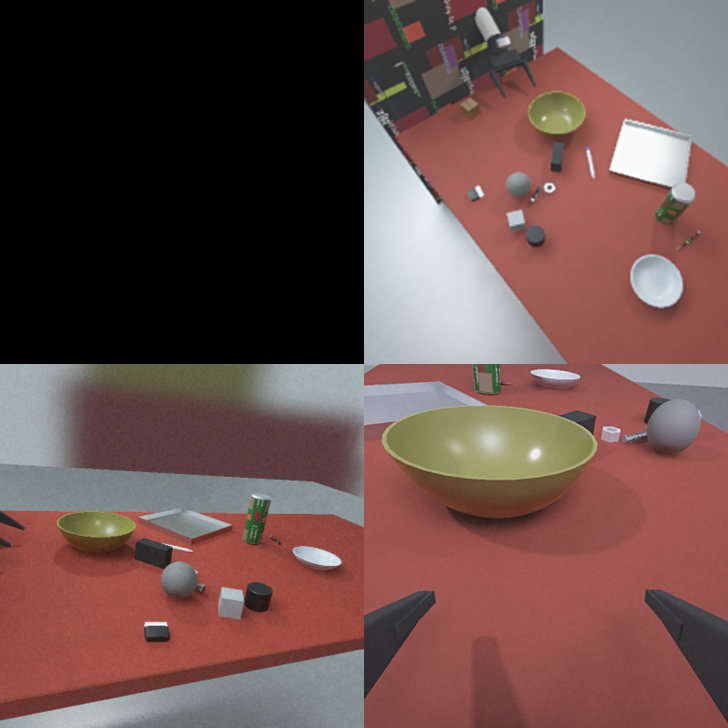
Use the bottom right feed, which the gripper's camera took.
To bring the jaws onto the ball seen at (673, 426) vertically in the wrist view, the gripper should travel 12.4 centimeters up.
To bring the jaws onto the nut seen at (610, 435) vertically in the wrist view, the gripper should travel 12.4 centimeters up.
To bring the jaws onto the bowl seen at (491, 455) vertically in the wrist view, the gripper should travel 8.5 centimeters up.
